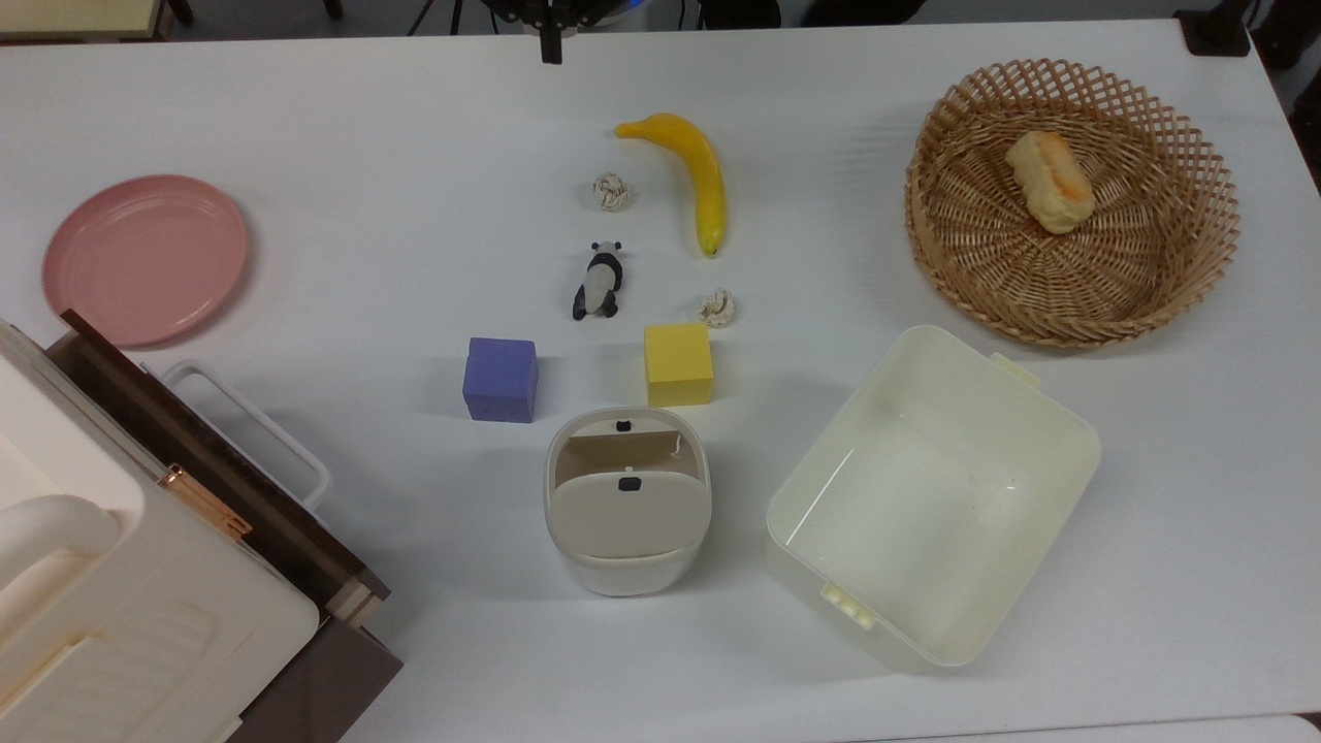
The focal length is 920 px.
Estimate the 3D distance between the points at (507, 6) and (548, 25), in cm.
4.1
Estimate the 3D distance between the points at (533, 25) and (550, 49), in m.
0.028
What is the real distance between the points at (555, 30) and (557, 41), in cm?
1.4
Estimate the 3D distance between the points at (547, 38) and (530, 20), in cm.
2.8
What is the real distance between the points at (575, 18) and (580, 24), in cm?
0.6
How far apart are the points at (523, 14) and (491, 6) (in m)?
0.024
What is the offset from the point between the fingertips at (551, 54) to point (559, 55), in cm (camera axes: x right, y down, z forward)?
0.7, 0.4, -1.0
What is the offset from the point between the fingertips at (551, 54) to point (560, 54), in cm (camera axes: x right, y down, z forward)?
0.8, 0.3, -1.0
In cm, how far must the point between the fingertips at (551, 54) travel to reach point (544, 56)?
1.6
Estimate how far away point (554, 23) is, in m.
0.641
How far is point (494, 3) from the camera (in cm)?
62.4
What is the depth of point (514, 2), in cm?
63.4
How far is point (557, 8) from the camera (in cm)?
62.0
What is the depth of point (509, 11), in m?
0.630
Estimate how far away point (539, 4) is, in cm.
61.8
